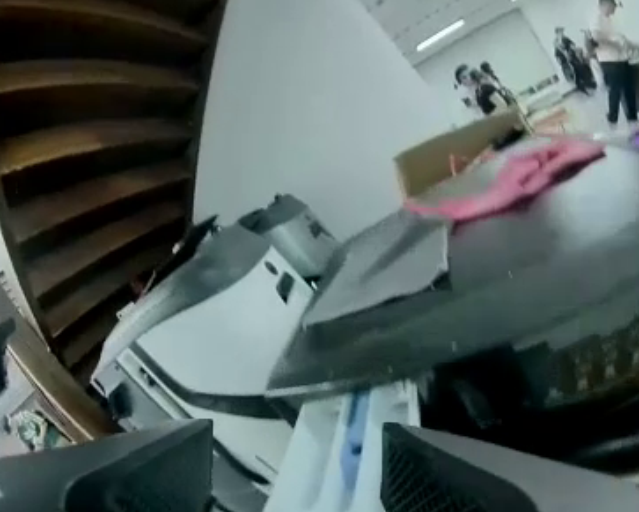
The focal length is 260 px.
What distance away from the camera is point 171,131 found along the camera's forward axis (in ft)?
4.493

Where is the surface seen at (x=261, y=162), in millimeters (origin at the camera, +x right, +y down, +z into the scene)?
(-348, -578, 1593)

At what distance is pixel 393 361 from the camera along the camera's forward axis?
9.33 inches

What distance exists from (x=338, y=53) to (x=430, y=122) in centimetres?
61.6

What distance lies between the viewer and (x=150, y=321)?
0.512 meters

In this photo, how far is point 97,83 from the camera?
2.590ft

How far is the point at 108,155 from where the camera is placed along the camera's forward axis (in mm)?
1029

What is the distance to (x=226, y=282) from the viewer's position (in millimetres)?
557

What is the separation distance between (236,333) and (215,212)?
1.435 metres

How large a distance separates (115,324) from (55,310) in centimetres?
44.3

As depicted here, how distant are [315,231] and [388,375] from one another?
117.2cm

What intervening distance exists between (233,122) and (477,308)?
5.554ft

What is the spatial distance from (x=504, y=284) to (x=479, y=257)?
0.069 m

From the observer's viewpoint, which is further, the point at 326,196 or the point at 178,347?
the point at 326,196

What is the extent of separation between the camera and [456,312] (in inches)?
9.56

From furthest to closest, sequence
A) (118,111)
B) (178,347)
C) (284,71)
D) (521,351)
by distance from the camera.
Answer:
1. (284,71)
2. (118,111)
3. (178,347)
4. (521,351)

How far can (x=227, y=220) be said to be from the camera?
1780mm

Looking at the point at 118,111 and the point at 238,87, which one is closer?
the point at 118,111

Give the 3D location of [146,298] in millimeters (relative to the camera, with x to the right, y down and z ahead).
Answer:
(-435, 96, 587)

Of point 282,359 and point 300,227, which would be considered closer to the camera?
point 282,359

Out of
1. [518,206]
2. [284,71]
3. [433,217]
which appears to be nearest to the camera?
[518,206]

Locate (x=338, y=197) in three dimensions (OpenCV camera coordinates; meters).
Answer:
(0.117, -0.349, 1.600)

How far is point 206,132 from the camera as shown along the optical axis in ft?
5.162
